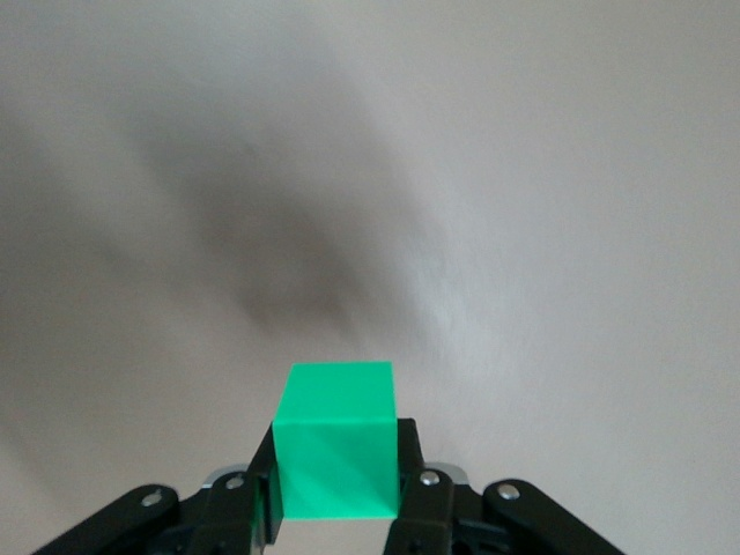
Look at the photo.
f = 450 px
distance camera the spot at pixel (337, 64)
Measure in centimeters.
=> 22.7
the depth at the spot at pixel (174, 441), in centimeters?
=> 25.3
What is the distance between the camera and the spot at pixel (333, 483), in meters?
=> 0.123
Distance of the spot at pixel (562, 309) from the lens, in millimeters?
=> 244
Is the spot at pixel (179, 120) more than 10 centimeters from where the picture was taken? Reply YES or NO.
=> YES
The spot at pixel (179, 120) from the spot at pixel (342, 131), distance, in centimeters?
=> 8.5
